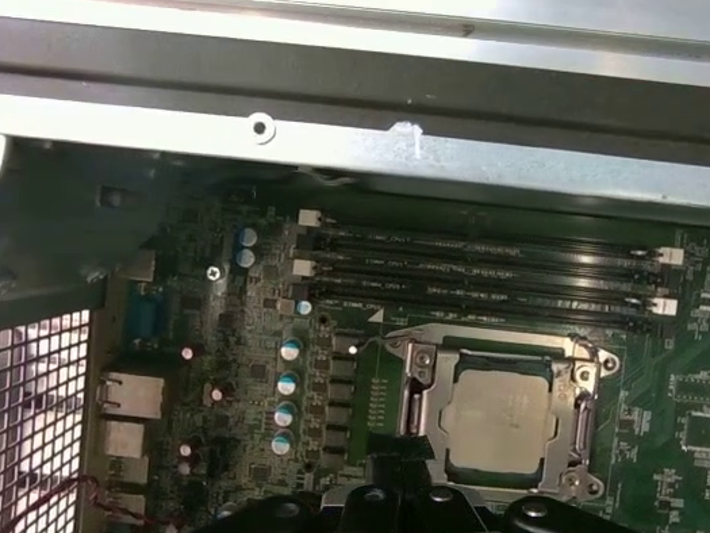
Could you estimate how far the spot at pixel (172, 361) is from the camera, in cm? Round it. 24 cm, roughly.
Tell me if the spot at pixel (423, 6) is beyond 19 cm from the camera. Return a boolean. true
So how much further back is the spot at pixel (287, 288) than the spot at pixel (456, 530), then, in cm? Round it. I'd say 14 cm.
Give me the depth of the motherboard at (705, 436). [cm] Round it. That's 24 cm.
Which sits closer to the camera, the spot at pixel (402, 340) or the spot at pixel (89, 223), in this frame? That's the spot at pixel (89, 223).
